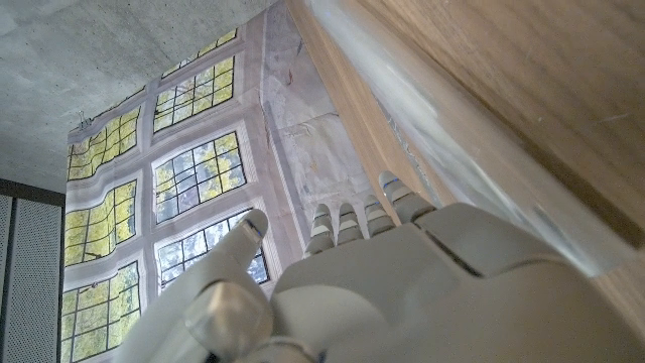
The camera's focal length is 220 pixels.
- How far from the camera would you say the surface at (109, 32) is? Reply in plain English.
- The camera is 787 mm from the surface at (109, 32).
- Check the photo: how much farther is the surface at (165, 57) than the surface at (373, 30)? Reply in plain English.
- About 693 mm further away.
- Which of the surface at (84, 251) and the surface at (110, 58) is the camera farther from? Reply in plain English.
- I think the surface at (110, 58).
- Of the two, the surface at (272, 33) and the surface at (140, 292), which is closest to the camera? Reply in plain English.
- The surface at (140, 292) is nearer the lens.
